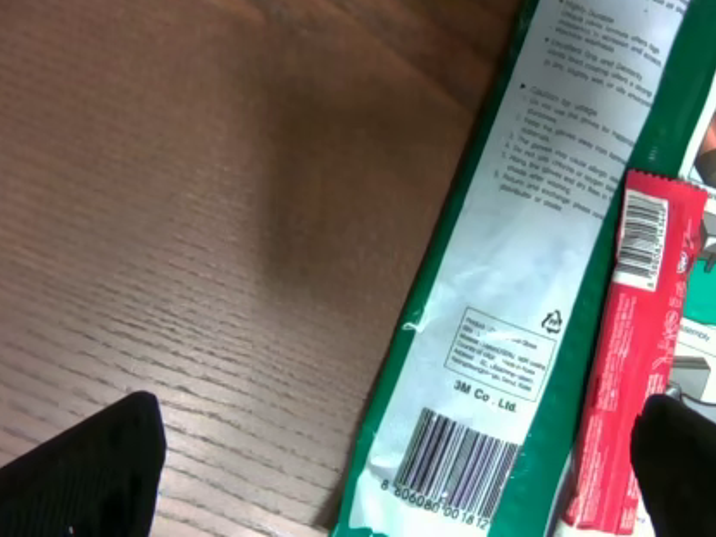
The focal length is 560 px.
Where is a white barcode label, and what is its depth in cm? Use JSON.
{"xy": [644, 208], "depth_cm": 19.5}
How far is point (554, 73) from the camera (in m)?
0.194
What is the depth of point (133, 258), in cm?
18.9
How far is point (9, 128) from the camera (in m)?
0.183
